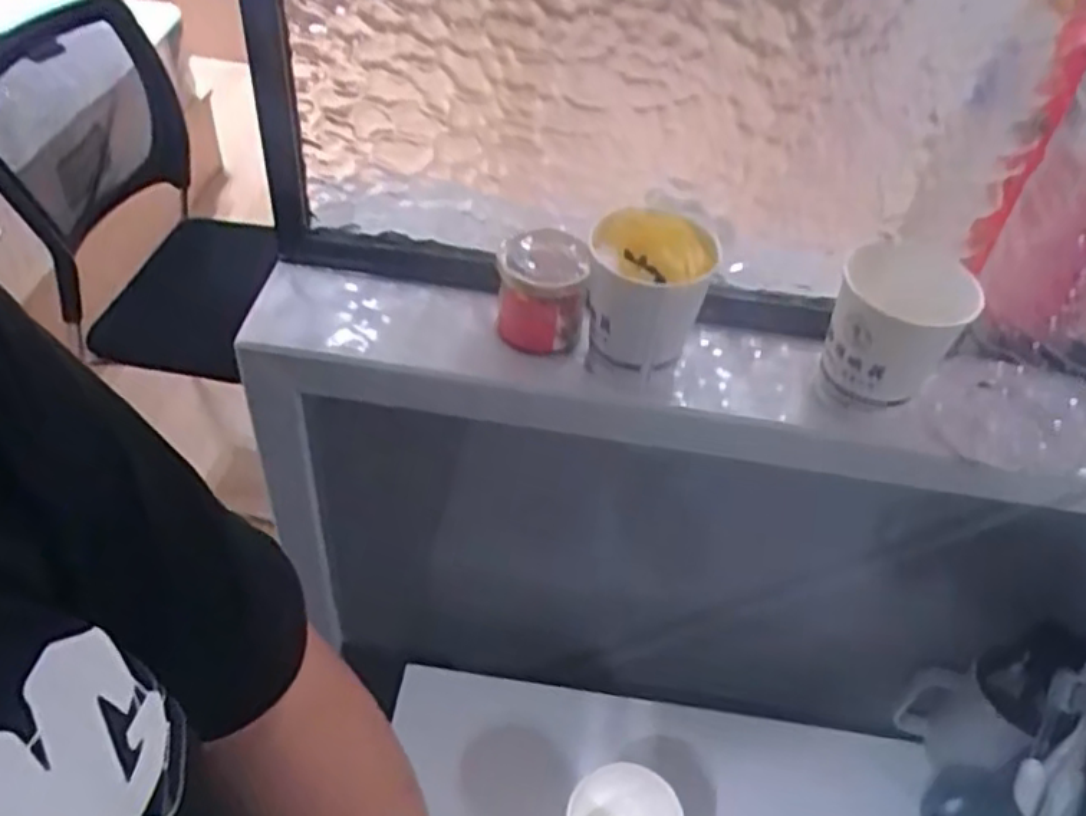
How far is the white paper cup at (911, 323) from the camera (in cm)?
48.3
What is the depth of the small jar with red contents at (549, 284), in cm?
51.8
